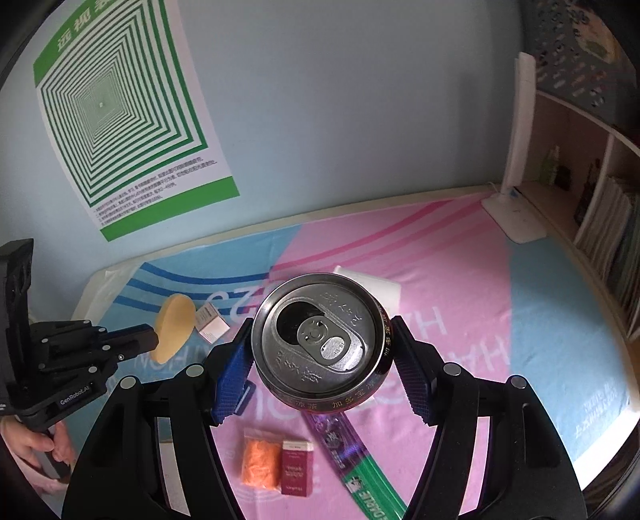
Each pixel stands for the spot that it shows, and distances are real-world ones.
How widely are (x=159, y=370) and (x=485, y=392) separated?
1.487 feet

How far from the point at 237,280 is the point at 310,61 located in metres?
0.432

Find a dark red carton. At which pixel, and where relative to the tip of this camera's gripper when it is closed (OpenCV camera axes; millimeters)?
(297, 468), offset (-29, 180, 57)

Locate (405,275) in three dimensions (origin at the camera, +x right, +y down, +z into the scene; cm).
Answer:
(13.0, 2.3, 37.6)

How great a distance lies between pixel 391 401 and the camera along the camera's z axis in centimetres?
24.8

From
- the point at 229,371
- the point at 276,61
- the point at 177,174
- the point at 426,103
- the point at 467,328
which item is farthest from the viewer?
the point at 177,174

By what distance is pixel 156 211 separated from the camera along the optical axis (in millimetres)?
510

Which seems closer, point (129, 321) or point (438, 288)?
point (438, 288)

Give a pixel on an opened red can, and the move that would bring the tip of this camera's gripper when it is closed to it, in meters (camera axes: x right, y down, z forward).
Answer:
(320, 340), offset (-0.002, -0.006, -0.040)

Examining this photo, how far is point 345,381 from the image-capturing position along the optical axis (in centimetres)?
8.0

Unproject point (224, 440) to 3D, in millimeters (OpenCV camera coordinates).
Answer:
(-129, 234, 238)

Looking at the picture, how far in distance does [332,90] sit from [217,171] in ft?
0.948

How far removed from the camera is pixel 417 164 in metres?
0.488

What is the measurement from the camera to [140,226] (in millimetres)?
533

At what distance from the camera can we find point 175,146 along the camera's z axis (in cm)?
41.0

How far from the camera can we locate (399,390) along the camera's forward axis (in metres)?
0.255

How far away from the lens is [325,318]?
0.094 m

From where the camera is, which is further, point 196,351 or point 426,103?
point 426,103

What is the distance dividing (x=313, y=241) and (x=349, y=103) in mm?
282
